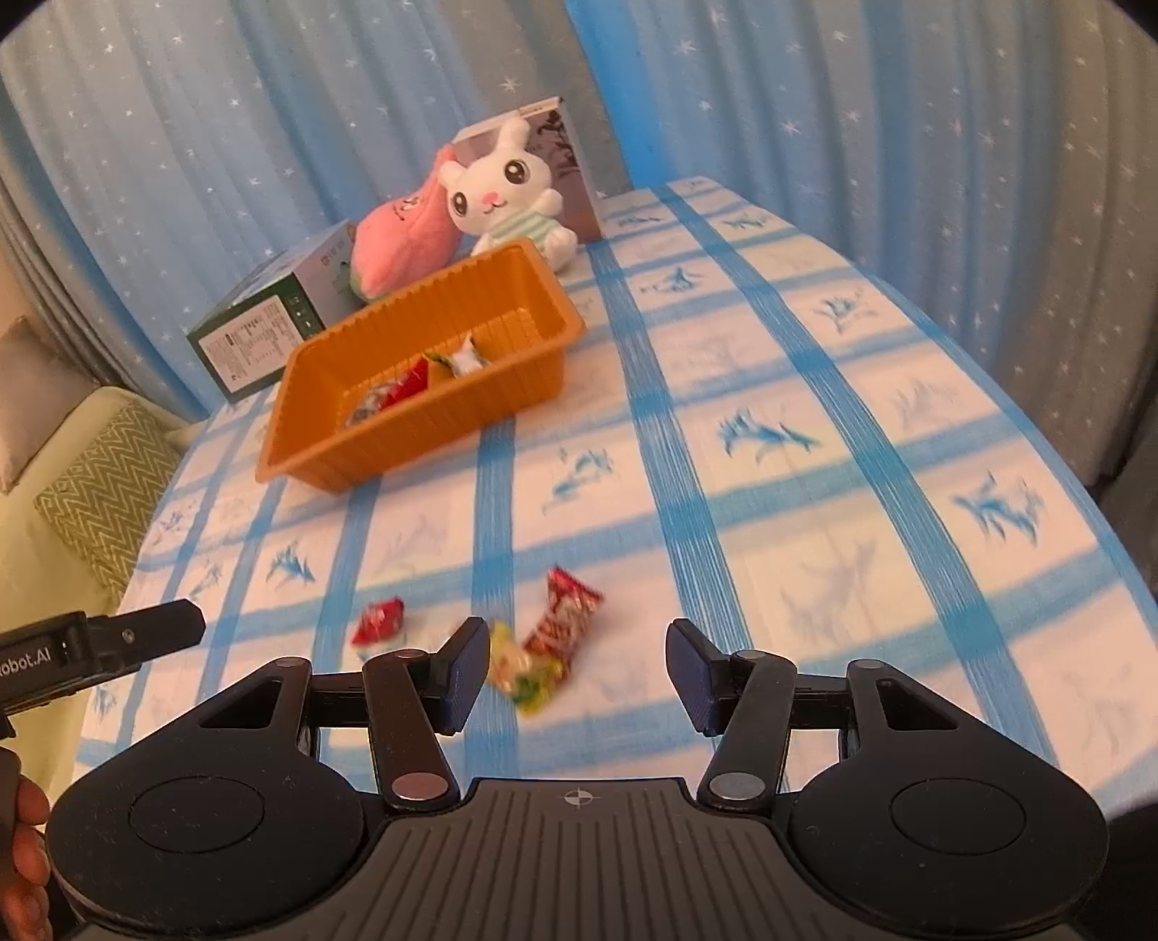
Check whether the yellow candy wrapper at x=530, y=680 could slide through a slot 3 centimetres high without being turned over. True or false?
true
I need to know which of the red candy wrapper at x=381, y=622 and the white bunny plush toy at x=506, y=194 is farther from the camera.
the white bunny plush toy
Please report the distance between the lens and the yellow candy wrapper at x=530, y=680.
~24.6 centimetres
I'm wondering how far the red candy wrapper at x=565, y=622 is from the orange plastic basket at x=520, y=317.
~34.7 centimetres
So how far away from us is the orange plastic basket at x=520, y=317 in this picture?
~50.6 centimetres
